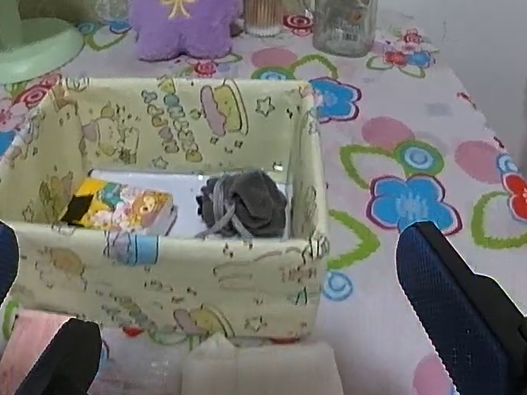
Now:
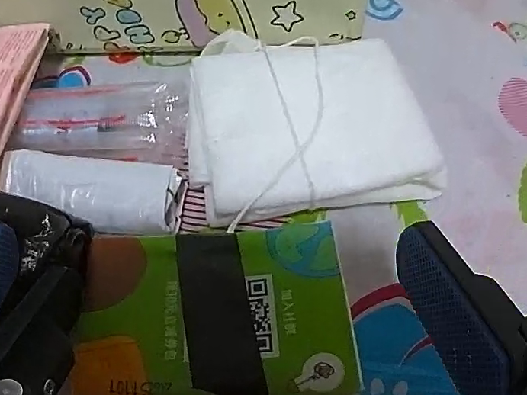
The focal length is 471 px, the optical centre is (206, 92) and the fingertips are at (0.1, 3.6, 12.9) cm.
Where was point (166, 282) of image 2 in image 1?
out of view
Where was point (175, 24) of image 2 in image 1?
[173, 323]
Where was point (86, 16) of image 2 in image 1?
[106, 311]
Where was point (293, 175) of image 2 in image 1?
out of view
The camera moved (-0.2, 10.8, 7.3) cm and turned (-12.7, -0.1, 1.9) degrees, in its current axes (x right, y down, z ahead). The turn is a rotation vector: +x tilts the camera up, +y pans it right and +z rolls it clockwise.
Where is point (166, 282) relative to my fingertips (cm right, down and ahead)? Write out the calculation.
Same point in image 1: out of view, so can't triangulate
Estimated depth ~ 11.8 cm
Right of the camera ~ -1.1 cm
Down from the camera ~ 5.1 cm
From the fingertips = (right, down, depth) - fingertips = (-1.1, 5.1, 11.8) - (0.1, 3.6, 12.9) = (-1.2, 1.5, -1.1) cm
If I closed now, would that point be between the fingertips? maybe
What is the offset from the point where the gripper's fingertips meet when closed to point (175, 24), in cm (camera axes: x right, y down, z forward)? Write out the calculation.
Same point in image 1: (173, 323)
Lens distortion: too large to triangulate
Estimated depth ~ 20.6 cm
Right of the camera = (x - centre x) * depth / focal length = (175 - 206) * 20.6 / 471 = -1.4 cm
Down from the camera = (y - centre y) * depth / focal length = (24 - 92) * 20.6 / 471 = -3.0 cm
From the fingertips = (right, down, depth) - fingertips = (-1.4, -3.0, 20.6) - (0.1, 3.6, 12.9) = (-1.5, -6.6, 7.7) cm
If I closed now, would that point be between the fingertips? no
